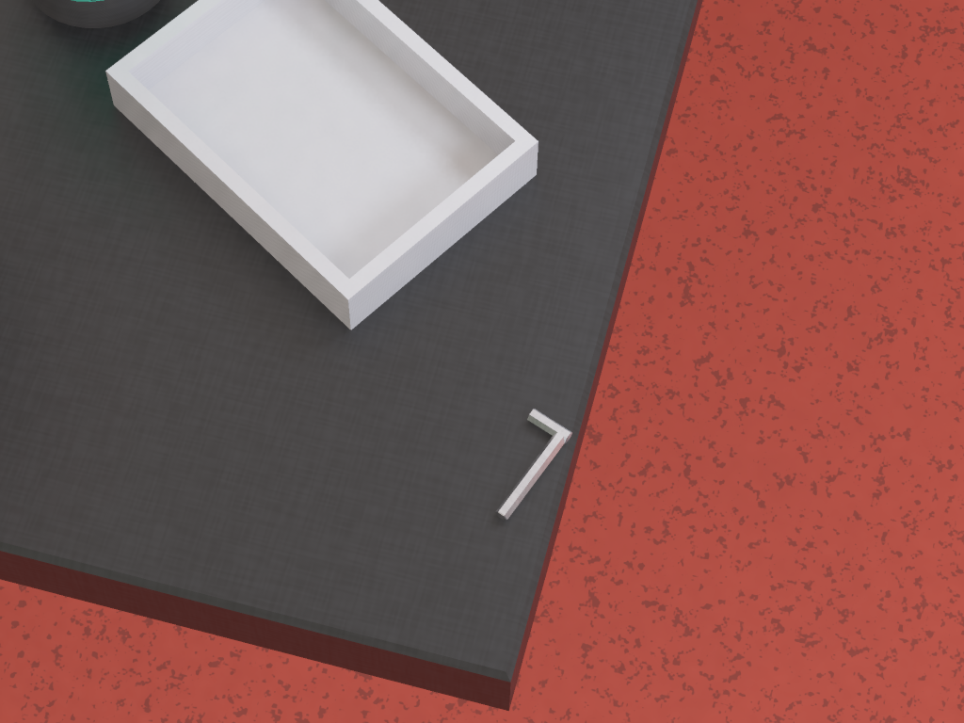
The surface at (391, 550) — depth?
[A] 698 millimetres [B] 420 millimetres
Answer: A
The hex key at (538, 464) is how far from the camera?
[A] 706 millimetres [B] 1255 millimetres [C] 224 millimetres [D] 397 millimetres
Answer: A
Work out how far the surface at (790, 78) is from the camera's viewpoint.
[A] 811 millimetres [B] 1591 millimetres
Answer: B
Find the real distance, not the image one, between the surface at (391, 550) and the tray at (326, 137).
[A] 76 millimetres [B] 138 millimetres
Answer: B
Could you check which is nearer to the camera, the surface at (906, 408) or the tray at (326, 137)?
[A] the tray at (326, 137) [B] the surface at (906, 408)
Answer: A
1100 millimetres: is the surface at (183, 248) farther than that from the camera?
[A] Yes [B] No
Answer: B
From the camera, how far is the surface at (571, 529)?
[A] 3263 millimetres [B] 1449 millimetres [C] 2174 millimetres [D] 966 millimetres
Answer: B
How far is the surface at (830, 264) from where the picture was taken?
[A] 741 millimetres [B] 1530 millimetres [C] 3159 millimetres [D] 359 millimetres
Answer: B
